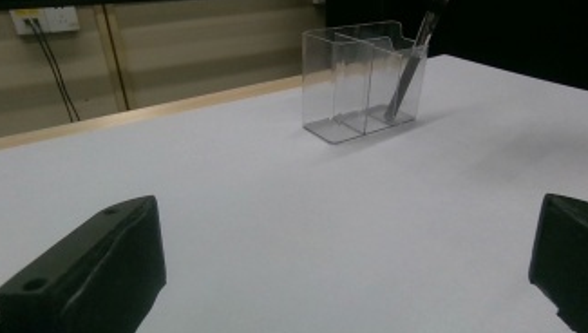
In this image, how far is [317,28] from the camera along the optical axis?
6.289 feet

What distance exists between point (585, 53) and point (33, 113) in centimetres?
157.7

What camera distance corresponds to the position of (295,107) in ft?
1.600

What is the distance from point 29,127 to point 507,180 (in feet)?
4.788

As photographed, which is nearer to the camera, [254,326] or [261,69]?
[254,326]

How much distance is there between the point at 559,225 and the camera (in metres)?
0.079

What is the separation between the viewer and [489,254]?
0.256 metres

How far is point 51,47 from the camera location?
128.4 cm

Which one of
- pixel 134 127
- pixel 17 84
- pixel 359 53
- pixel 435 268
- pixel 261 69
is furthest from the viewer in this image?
pixel 261 69

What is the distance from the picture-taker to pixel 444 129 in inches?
17.03

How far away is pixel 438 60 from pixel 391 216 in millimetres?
478

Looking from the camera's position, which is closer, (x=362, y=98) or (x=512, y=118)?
(x=362, y=98)

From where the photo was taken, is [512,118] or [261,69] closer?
[512,118]

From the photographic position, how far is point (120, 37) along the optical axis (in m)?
1.411

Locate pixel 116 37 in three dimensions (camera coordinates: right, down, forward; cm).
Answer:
(-61.7, -45.0, 140.5)

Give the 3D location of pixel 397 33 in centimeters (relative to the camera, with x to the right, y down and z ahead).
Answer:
(11.6, -14.8, 44.2)

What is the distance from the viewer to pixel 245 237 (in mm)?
272

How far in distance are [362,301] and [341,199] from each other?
0.104 m

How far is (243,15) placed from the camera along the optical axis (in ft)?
5.448

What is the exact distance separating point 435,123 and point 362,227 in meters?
0.218

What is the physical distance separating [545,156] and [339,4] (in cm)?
121.3

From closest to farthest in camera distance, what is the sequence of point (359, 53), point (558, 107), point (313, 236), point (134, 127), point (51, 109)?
point (313, 236) < point (359, 53) < point (134, 127) < point (558, 107) < point (51, 109)

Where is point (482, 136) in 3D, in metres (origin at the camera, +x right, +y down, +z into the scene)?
(0.203, -0.032, 0.417)
